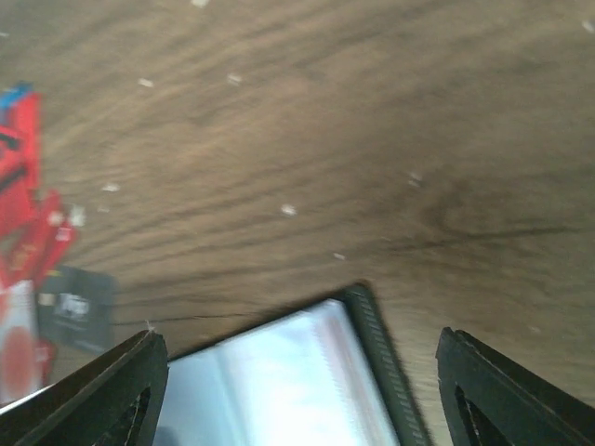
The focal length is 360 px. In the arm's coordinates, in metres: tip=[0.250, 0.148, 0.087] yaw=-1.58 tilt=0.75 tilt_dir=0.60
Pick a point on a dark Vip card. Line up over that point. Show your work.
Dark Vip card: at (75, 297)
Spot straight below the gripper: (379, 325)
Offset right in the picture ≈ -0.216 m
Offset up in the picture ≈ 0.006 m
Picture right, in the arm's axes = (cos(yaw), sin(yaw)) = (cos(-1.58), sin(-1.58)) = (-0.009, -1.000)
Picture up, in the arm's axes = (-sin(yaw), cos(yaw)) = (1.000, -0.009)
Move = offset right · picture right + offset up · picture up = -0.216 · (-0.009, -1.000) + 0.006 · (1.000, -0.009) = (0.008, 0.216) m
New position = tip + move = (0.250, 0.148) + (0.008, 0.216) = (0.258, 0.364) m
Distance to move = √(0.008² + 0.216²) = 0.216 m
Already lined up (within 0.02 m)? 0.216 ≥ 0.02, so no
